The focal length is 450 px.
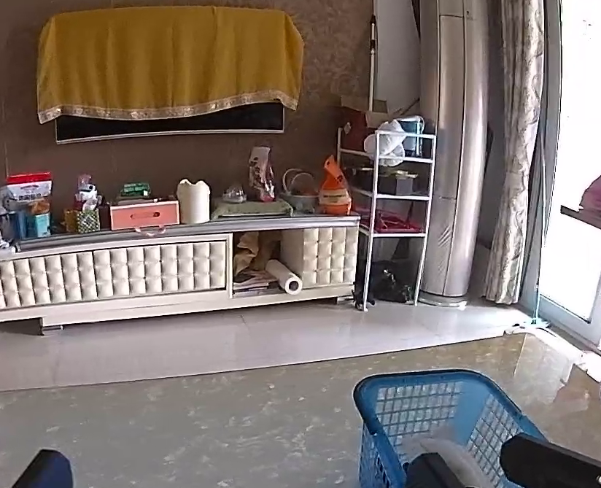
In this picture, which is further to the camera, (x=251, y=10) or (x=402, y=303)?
(x=402, y=303)

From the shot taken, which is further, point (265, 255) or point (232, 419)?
point (265, 255)

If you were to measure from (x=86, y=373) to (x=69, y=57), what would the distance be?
1.287 metres

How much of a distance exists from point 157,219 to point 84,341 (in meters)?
0.552

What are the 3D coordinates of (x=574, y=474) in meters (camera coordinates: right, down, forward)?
(0.092, 0.067, 0.110)

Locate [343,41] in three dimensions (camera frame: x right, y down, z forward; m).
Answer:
(0.238, -1.019, 2.075)

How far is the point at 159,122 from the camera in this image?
1810mm

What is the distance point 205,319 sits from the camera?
181.6 centimetres

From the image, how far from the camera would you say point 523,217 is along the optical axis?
2.086 meters

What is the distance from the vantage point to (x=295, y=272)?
2.014m

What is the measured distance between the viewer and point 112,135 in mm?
1751

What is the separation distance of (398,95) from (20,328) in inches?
83.03

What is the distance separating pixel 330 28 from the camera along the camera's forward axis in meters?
2.036

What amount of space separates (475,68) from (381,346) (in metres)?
1.375

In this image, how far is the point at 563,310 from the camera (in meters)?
1.980

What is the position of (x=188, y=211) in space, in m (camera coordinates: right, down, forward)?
(-0.424, -0.132, 1.680)

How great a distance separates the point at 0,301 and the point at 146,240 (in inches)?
25.56

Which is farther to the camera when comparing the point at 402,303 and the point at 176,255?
the point at 402,303

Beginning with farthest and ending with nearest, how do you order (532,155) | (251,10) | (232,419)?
(532,155), (251,10), (232,419)

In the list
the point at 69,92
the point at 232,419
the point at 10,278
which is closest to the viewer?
the point at 232,419

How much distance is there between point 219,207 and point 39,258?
0.744m

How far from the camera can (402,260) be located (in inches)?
89.83

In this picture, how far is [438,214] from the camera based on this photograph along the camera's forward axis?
2.096m
